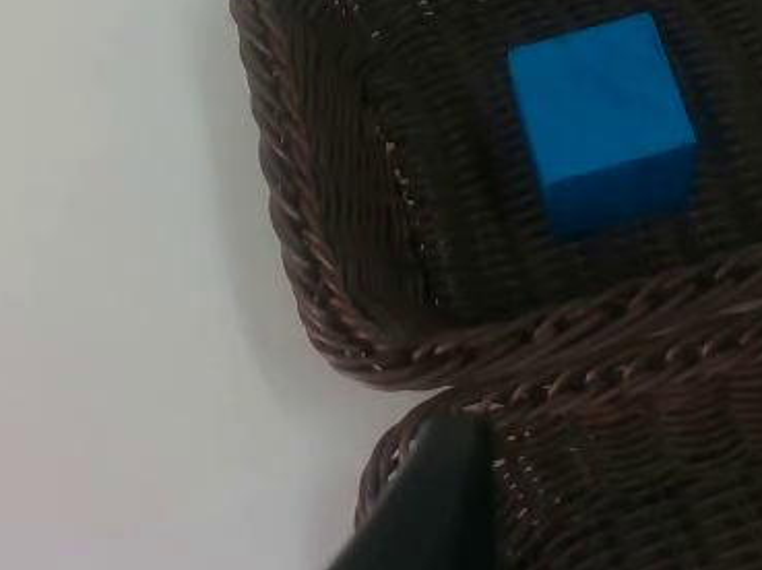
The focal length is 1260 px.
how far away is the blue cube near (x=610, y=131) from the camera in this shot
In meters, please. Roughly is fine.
0.39 meters

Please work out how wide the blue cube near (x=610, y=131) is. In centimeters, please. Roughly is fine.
5 centimeters

